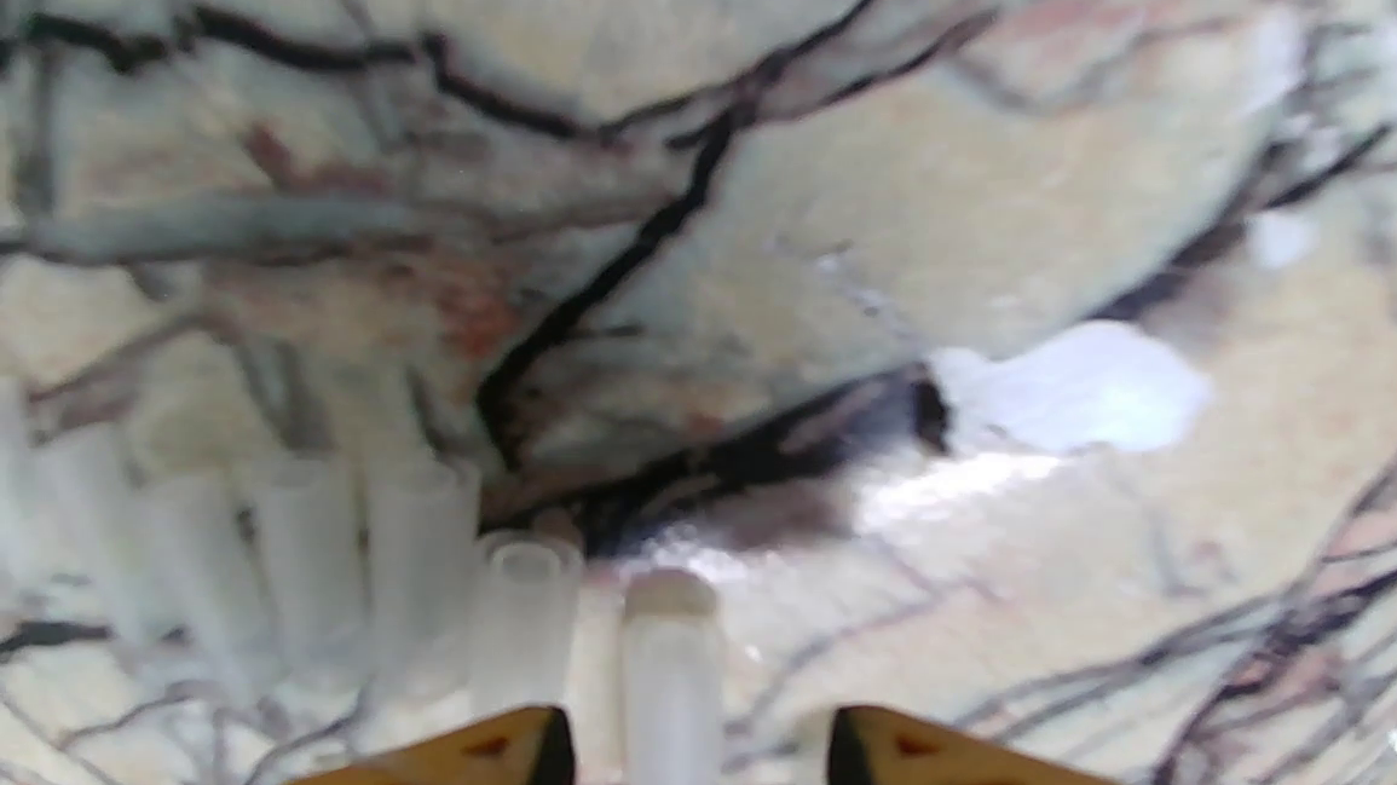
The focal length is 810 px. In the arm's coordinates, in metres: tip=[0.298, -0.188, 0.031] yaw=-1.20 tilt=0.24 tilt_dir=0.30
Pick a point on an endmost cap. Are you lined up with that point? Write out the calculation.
Endmost cap: pixel (673, 702)
Where the gripper would land: (657, 604)
Offset right in the picture ≈ 0.003 m
Offset up in the picture ≈ -0.020 m
Picture right, in the arm's axes = (cos(yaw), sin(yaw)) = (cos(-1.20), sin(-1.20)) = (0.362, -0.932)
Picture up, in the arm's axes = (-sin(yaw), cos(yaw)) = (0.932, 0.362)
Move = offset right · picture right + offset up · picture up = 0.003 · (0.362, -0.932) + (-0.020) · (0.932, 0.362) = (-0.018, -0.010) m
Target = tip + move = (0.298, -0.188) + (-0.018, -0.010) = (0.280, -0.198) m
Length of the move = √((-0.018)² + (-0.010)²) = 0.021 m
Lined up (within 0.02 m)? 0.021 ≥ 0.02, so no
